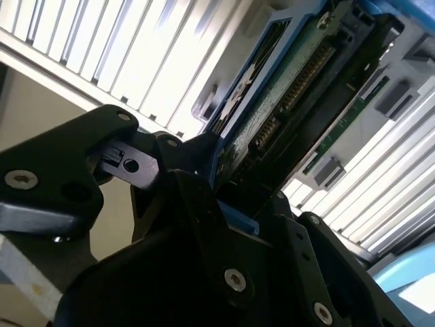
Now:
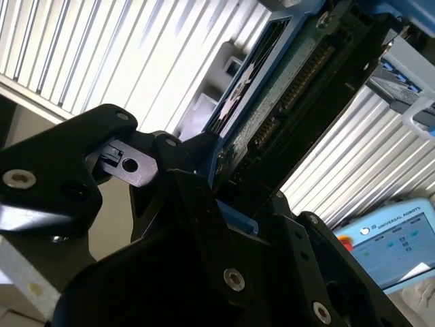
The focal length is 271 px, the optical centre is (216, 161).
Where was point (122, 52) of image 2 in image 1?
out of view
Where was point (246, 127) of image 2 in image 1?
moved
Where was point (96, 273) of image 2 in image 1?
on the gripper
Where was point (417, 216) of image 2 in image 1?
out of view
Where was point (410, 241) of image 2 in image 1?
out of view
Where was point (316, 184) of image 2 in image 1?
[413, 167]
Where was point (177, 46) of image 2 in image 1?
out of view
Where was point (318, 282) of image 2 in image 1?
on the gripper
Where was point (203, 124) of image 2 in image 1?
hidden
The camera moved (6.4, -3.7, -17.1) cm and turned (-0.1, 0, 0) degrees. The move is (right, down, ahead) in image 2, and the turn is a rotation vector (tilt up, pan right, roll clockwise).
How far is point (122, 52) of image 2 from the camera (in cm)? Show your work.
Same point in image 1: out of view, so can't triangulate
Estimated depth ≈ 43.5 cm
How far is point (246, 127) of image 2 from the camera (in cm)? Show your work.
Same point in image 1: it moved, so can't triangulate
Estimated depth ≈ 13.2 cm
